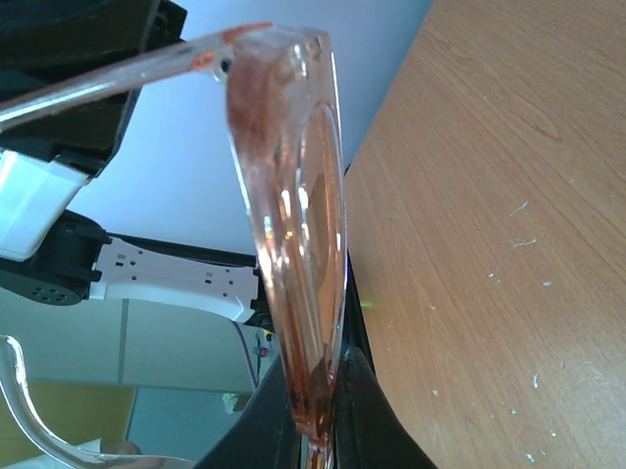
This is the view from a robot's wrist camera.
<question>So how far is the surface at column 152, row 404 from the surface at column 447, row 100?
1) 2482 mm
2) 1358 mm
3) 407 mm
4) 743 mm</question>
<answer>1)</answer>
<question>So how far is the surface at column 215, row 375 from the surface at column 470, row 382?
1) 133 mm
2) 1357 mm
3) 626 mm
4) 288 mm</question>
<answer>2)</answer>
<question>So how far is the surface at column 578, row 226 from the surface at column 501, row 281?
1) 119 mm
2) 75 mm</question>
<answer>2)</answer>
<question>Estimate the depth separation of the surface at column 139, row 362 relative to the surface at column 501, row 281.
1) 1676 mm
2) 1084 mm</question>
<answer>2)</answer>
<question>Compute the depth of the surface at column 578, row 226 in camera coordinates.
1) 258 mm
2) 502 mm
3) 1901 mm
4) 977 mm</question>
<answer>1)</answer>
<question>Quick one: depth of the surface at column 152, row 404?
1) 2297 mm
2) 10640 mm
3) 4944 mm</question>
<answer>1)</answer>
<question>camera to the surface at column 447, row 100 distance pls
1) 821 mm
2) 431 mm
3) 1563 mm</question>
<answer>2)</answer>
